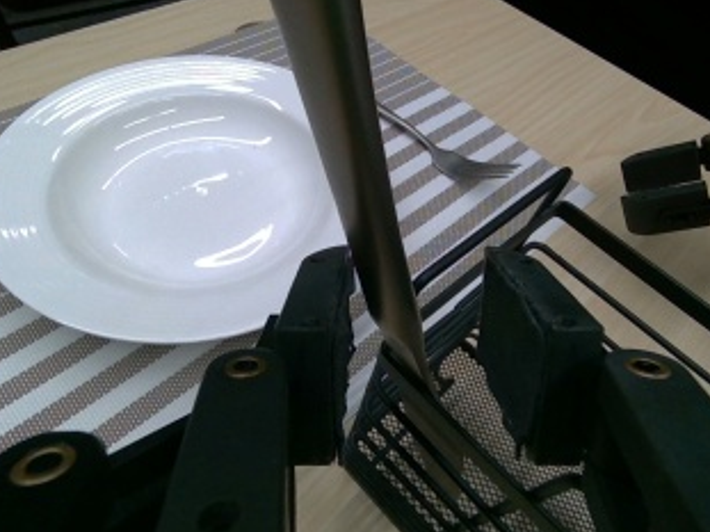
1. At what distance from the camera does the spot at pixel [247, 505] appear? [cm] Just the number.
5.0
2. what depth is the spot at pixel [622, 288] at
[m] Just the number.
0.299
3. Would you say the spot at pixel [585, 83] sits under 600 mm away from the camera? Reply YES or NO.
YES.
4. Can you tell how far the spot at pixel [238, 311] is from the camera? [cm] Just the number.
22.7
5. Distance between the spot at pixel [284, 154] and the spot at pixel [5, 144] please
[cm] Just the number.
14.9
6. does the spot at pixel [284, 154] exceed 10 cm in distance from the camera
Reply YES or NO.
YES.
